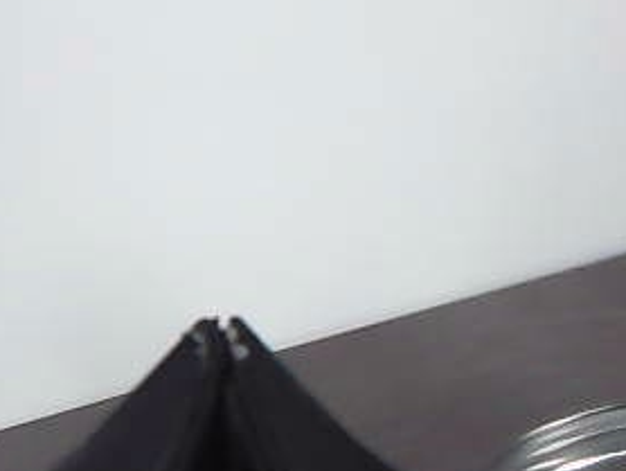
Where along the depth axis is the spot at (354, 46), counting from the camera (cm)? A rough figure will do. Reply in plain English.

The depth is 84 cm.

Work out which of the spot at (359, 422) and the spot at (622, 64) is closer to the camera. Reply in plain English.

The spot at (359, 422) is closer to the camera.

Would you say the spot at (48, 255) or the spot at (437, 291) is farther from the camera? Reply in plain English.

The spot at (437, 291) is more distant.

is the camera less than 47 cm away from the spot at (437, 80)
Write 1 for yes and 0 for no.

0

